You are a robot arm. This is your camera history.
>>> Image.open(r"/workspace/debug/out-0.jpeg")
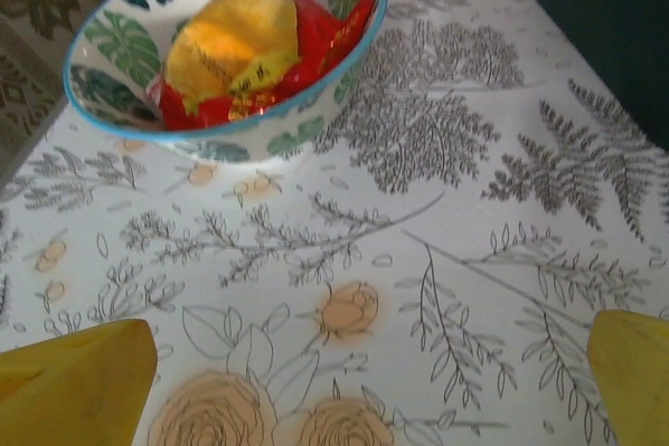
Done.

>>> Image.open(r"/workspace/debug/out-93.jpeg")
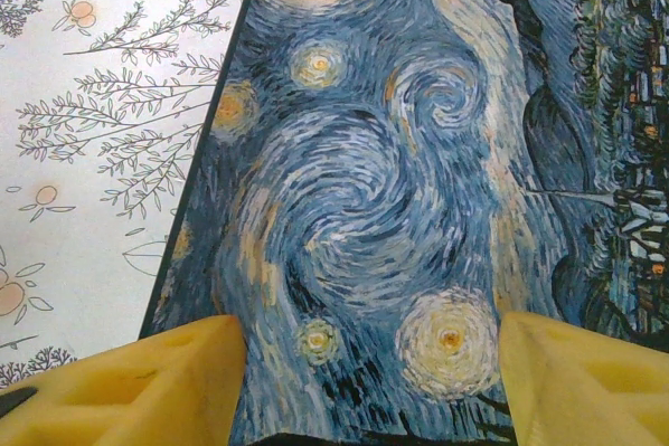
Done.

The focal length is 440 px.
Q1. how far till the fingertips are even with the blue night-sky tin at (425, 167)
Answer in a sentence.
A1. In the gripper's forward direction, the gap from the tips to the blue night-sky tin at (425, 167) measures 102 millimeters.

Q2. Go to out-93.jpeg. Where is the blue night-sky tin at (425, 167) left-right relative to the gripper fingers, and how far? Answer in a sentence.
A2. The lateral shift required before the jaws line up with the blue night-sky tin at (425, 167) is 26 millimeters to the right.

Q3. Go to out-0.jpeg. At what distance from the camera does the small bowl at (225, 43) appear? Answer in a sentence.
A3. The small bowl at (225, 43) is at a depth of 169 millimeters.

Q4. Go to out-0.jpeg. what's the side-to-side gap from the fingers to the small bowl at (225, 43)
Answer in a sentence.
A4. In the left-right direction, the small bowl at (225, 43) is displaced from the claw by 54 millimeters to the left.

